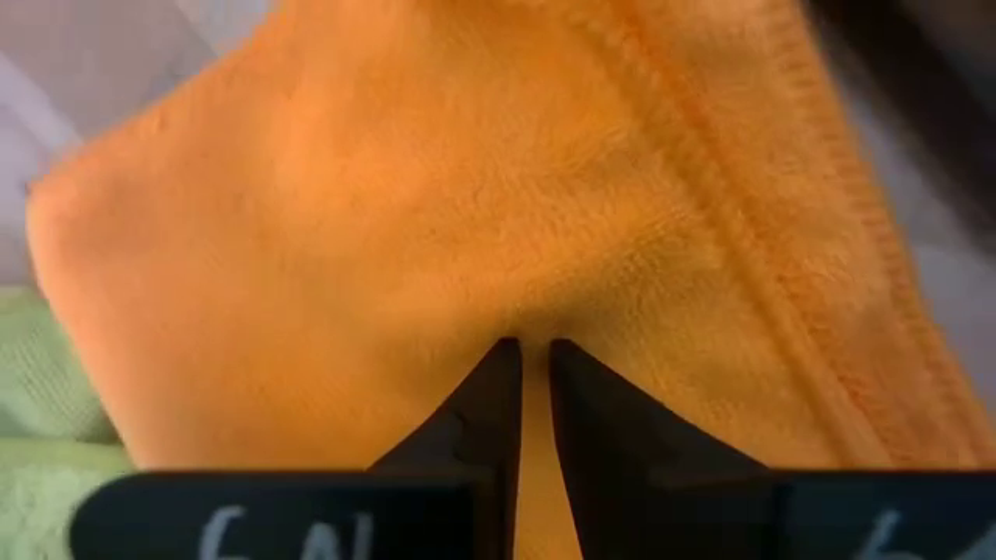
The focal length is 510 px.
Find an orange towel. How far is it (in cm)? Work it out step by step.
Position in the image: (466, 203)
Opposite edges: (39, 280), (914, 280)
Apparent span = 914 - 39 = 875 px
Real span: about 19.7 cm
Distance = focal length * real span / apparent span = 510 * 19.7 / 875 = 11.5 cm
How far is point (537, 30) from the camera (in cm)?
10.3
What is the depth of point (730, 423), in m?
0.109
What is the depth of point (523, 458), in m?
0.114
